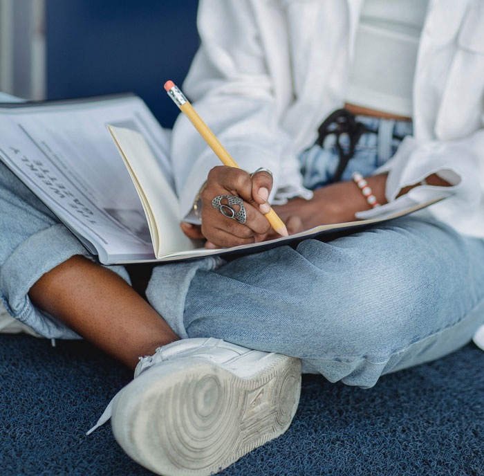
1. How big is the yellow pencil at (216, 144) along its longest side? Measure in centimeters. A rough figure will do. Answer in a sentence.
In the real world, the longest dimension of the yellow pencil at (216, 144) is about 18 cm.
2. From the camera, how far is the beaded bracelet? Measure in centimeters. A rough figure will do. Answer in a sentence.
Measured from the camera, the beaded bracelet is 93 cm away.
3. How wide do my fingers need to spread to hold the silver ring at (229, 207)? Measure in centimeters. A rough figure will do. Tell me briefly.
Edge to edge, the silver ring at (229, 207) spans 2 cm.
4. wondering how long the belt loop at (385, 140) is
Measure in centimeters. A rough figure will do. Answer in a sentence.
Taking its longest dimension, the belt loop at (385, 140) measures about 6 cm.
5. Could you check which is nearer to the camera, the yellow pencil at (216, 144) or the belt loop at (385, 140)? Answer in a sentence.
Checking the yellow pencil at (216, 144) against the belt loop at (385, 140), the one with less depth is the yellow pencil.
6. What's the depth to the silver ring at (229, 207)? Measure in centimeters. A rough figure will do. Answer in a sentence.
The range from the camera to the silver ring at (229, 207) is 72 cm.
7. So how far is the beaded bracelet at (365, 189) from the silver ring at (229, 207)? Measure in centimeters. A rough figure will do. Answer in a sentence.
The 3D distance between the beaded bracelet at (365, 189) and the silver ring at (229, 207) comes to 27 cm.
